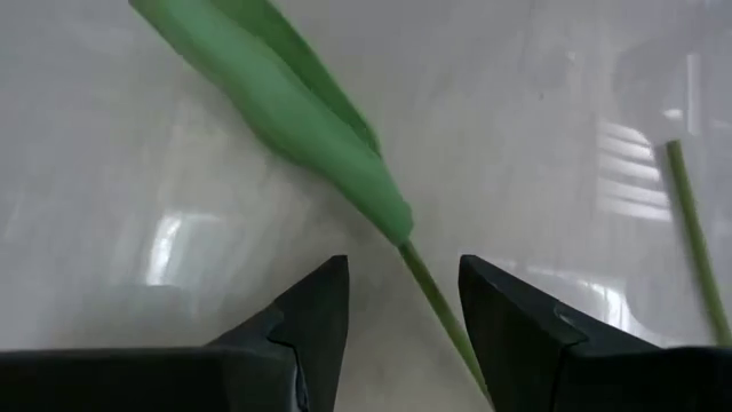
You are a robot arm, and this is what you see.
> Sideways distance, fingertips to the green flower stem at (700, 253) (millimetres)? Digits only. Use signs: + is left.
-133
> Along the approach direction, how far must the gripper still advance to reach the green flower stem at (700, 253) (millimetres)? Digits only.
47
